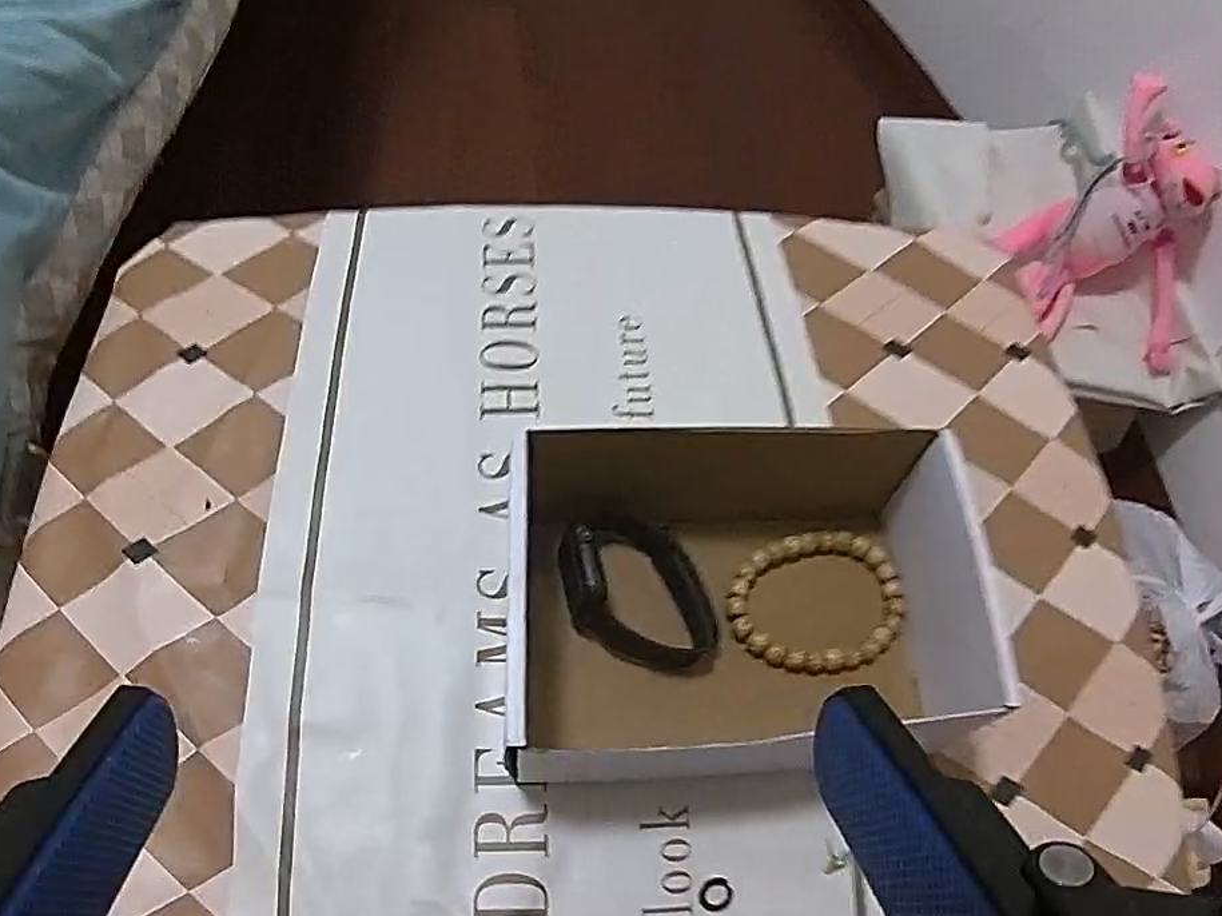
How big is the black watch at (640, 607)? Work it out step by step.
Physical size ≈ 6.8 cm
Edge pixels: (619, 517), (656, 671)
Size in pixels = sqrt((656 - 619)^2 + (671 - 517)^2) = 158 px
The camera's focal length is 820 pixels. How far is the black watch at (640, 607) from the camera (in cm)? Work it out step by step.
Distance = focal length * physical size / size in pixels = 820 * 6.8 / 158 = 35.3 cm
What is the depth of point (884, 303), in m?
0.43
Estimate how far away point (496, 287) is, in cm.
44.4
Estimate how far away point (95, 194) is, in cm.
53.6
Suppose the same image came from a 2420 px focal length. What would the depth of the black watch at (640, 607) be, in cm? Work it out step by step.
Distance = focal length * physical size / size in pixels = 2420 * 6.8 / 158 = 104.2 cm
